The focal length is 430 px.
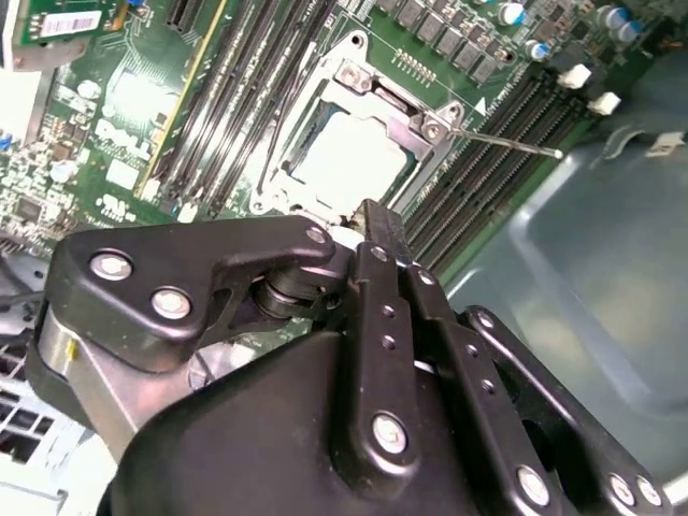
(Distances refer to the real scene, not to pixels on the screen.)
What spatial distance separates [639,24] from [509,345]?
0.524 ft

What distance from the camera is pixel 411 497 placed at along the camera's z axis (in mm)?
62

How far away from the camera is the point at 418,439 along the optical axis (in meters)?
0.064

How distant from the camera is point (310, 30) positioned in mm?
182

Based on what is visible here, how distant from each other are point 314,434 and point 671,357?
0.418ft

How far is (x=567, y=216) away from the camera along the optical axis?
203 millimetres

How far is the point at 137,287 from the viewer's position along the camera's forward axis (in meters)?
0.068

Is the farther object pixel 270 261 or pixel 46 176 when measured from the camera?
pixel 46 176

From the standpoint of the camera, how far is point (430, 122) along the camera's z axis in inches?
7.86

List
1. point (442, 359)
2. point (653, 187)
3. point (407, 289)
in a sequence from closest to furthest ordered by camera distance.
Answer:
point (442, 359) < point (407, 289) < point (653, 187)

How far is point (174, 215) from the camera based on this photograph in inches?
8.97

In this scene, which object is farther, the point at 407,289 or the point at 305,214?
the point at 305,214

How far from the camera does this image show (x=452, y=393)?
0.276 ft

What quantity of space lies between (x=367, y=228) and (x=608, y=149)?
132 mm

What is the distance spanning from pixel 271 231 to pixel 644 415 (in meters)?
0.126

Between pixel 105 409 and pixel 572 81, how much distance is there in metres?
0.201

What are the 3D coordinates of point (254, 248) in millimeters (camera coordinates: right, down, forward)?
(-20, -2, 95)

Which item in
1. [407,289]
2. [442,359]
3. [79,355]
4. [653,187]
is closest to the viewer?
[79,355]

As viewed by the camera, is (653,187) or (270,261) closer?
(270,261)

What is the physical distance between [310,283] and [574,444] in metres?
0.070

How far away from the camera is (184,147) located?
205 mm

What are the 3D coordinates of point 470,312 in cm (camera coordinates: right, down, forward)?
(3.7, 1.6, 12.3)

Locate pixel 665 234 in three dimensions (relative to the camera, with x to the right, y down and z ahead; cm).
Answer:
(11.8, -0.8, 15.4)
